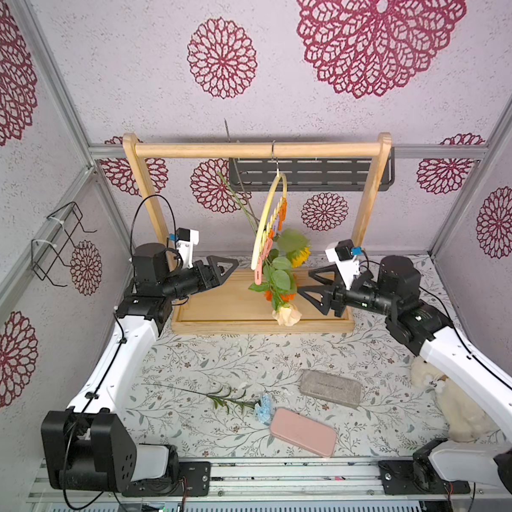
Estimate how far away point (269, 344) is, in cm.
99.2
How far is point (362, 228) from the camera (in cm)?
80.1
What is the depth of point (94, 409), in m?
0.423
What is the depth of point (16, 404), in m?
0.707
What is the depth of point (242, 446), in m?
0.805
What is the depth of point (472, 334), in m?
1.056
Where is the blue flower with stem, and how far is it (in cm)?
(263, 403), 82.2 cm
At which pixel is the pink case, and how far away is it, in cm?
(306, 433), 80.7 cm
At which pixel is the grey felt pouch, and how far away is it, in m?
(338, 389), 0.867 m
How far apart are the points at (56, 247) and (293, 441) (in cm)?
75.3
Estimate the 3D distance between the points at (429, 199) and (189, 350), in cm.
95.6
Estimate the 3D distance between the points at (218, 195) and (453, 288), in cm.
92.5
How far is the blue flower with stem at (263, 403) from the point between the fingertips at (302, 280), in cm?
35.5
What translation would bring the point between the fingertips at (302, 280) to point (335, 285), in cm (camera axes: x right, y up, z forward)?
5.6, -1.0, -7.1
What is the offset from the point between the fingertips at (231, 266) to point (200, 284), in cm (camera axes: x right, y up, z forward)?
-5.8, -4.3, -7.1
